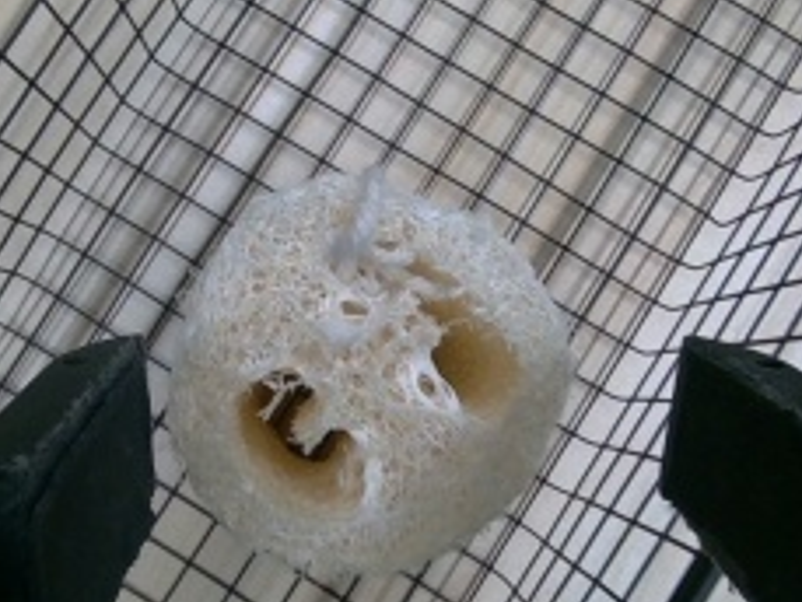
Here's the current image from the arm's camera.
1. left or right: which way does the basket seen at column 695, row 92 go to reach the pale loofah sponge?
Left
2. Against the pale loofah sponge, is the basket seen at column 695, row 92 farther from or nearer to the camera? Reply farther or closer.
Farther
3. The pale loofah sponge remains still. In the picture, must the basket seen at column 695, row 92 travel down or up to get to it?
Down
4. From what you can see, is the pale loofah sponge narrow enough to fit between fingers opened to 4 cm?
No
